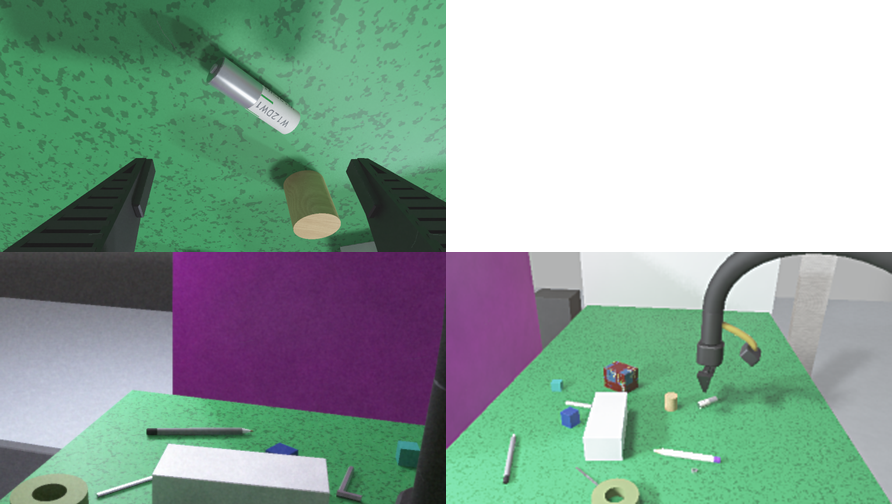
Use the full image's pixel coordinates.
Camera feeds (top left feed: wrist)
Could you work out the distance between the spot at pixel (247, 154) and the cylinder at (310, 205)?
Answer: The estimated distance from the cylinder at (310, 205) to the spot at pixel (247, 154) is 47mm.
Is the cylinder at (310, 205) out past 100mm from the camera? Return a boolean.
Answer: true
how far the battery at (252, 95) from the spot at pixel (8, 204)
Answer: The vector from the battery at (252, 95) to the spot at pixel (8, 204) has a length of 198mm.
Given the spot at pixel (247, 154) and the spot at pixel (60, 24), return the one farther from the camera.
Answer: As for the spot at pixel (247, 154) and the spot at pixel (60, 24), the farther away is the spot at pixel (247, 154).
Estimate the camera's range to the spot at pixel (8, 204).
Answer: As far as I can tell, the spot at pixel (8, 204) is 196mm from the camera.
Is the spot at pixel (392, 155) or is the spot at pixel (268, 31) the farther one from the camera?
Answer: In terms of distance to the camera, between the spot at pixel (392, 155) and the spot at pixel (268, 31) the larger belongs to the spot at pixel (392, 155).
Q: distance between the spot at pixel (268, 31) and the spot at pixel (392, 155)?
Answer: The 3D distance between the spot at pixel (268, 31) and the spot at pixel (392, 155) comes to 115mm.
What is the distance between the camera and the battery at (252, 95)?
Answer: In camera coordinates, the battery at (252, 95) has a depth of 124mm.
